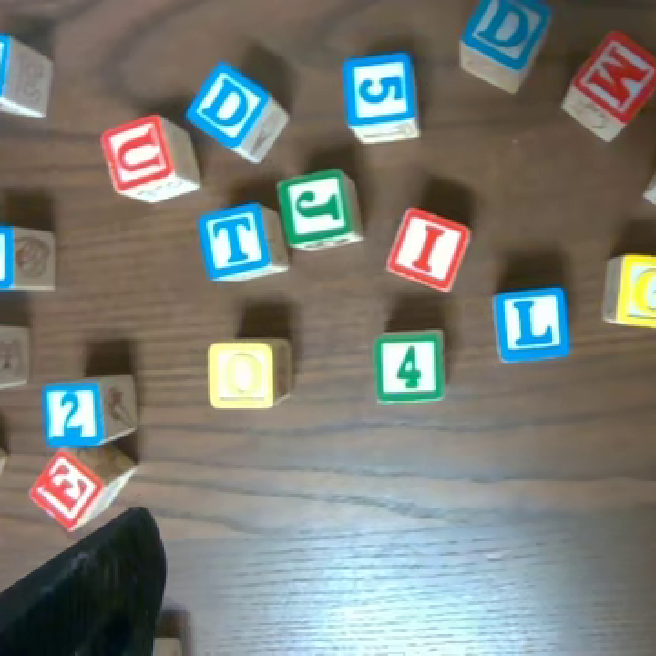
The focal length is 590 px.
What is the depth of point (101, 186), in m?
0.309
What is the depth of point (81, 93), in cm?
30.8
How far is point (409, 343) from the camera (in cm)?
26.7
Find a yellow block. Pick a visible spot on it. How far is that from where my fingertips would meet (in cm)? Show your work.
Where the fingertips would meet: pixel (410, 542), depth: about 9.5 cm
Yellow block: pixel (649, 281), depth: about 25.6 cm
Forward = object depth - fingertip depth = 25.6 - 9.5 = 16.1 cm
Right of the fingertips: about 10.3 cm
Down from the fingertips: about -5.4 cm
Distance = sqrt(forward^2 + right^2 + down^2) = sqrt(16.1^2 + 10.3^2 + (-5.4)^2) = 19.9 cm
